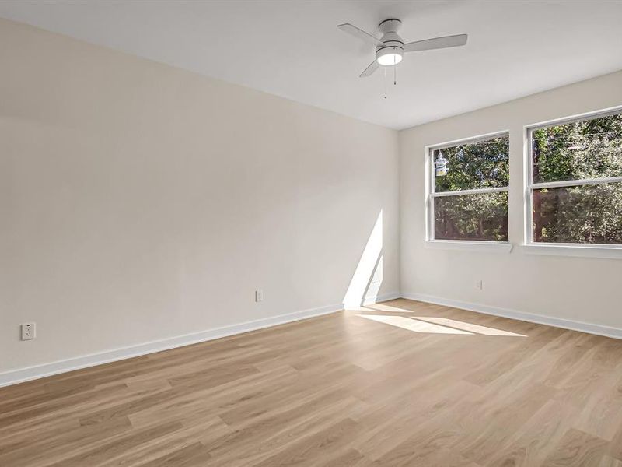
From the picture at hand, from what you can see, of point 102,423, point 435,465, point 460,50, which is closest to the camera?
point 435,465

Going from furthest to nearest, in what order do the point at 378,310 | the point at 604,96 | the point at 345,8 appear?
the point at 378,310 → the point at 604,96 → the point at 345,8

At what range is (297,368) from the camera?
2.76 meters

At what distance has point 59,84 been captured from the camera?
103 inches

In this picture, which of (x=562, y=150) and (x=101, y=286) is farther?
(x=562, y=150)

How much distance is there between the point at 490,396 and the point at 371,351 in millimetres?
1038

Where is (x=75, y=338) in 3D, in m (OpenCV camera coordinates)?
(-1.84, 0.81, 2.68)

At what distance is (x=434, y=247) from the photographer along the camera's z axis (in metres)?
5.05

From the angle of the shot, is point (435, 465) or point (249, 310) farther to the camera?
point (249, 310)

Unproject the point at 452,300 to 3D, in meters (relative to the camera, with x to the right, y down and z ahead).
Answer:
(1.92, 0.92, 4.84)

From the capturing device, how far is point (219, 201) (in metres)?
3.48

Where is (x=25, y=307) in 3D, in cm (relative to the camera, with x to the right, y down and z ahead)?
(-207, 53, 248)

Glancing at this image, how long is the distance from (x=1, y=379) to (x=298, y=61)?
3349mm

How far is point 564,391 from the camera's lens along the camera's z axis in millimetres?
2399

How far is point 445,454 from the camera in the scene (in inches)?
67.9

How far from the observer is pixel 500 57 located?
3123 mm

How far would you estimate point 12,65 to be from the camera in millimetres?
2435

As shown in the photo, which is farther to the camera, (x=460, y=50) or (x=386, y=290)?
(x=386, y=290)

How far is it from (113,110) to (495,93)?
389 centimetres

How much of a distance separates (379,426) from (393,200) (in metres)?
3.84

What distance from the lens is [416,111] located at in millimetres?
4549

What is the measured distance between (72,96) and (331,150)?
111 inches

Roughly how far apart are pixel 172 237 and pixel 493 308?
12.6ft
